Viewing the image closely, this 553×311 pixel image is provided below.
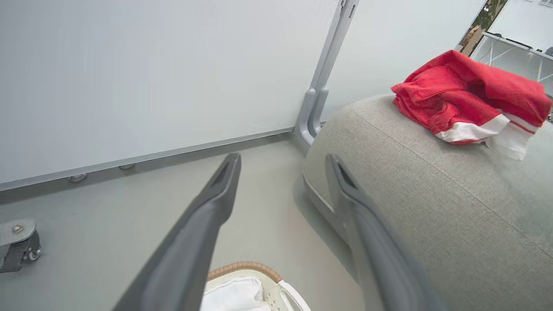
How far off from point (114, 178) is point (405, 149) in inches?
26.77

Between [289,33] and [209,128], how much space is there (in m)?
0.33

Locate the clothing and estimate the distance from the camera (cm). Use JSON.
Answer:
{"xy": [471, 97], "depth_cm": 33.4}

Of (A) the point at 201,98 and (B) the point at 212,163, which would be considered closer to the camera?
(A) the point at 201,98

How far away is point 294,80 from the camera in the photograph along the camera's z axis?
2.135 ft

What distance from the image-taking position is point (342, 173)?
8.9 centimetres

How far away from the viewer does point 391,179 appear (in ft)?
1.21

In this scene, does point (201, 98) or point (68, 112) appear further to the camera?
point (201, 98)

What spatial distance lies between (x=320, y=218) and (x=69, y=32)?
0.66 m

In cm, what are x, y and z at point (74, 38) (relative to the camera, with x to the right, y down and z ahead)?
(-32.8, -17.6, 31.7)

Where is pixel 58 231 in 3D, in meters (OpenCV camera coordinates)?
(-0.460, 0.176, 0.409)

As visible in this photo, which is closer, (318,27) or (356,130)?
(356,130)

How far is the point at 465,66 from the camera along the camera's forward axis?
1.150 ft

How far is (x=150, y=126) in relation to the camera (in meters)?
0.49

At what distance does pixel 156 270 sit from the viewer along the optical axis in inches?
2.07

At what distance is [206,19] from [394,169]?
1.503 ft

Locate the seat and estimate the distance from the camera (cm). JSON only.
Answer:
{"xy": [432, 202], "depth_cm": 32.7}

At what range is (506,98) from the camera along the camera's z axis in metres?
0.30

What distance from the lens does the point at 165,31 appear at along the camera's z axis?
0.39m
